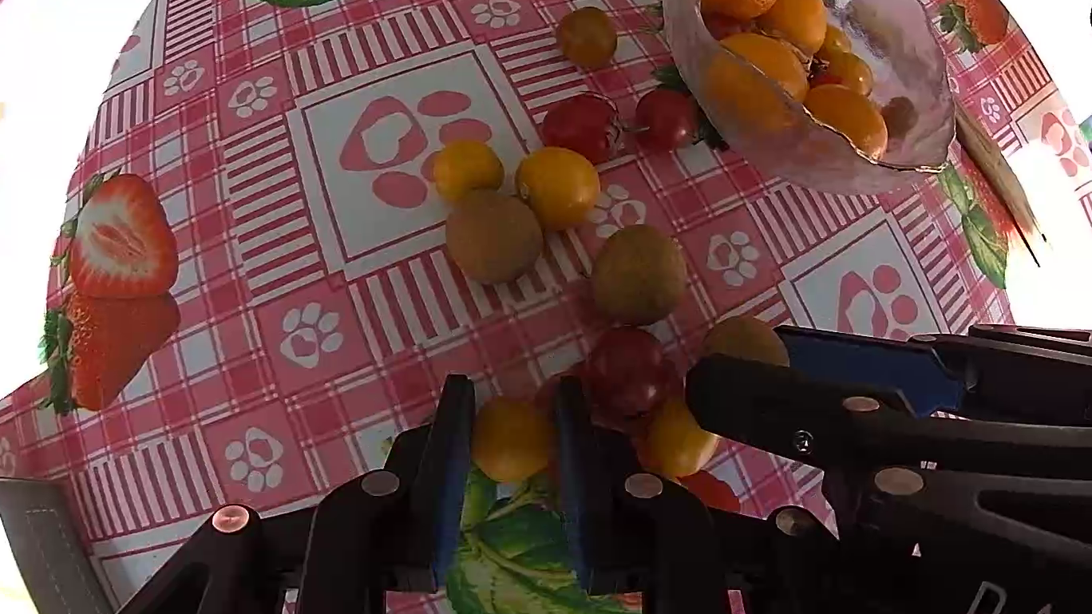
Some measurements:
### For reaching the red cherry tomato at x=666, y=116, does the kiwi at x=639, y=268 go up or down in the picture?
up

### If the fingers spread to 5.5 cm, is the kiwi narrow enough for them?
yes

### Is the yellow fruit at x=555, y=182 wider than a width of 1 cm?
yes

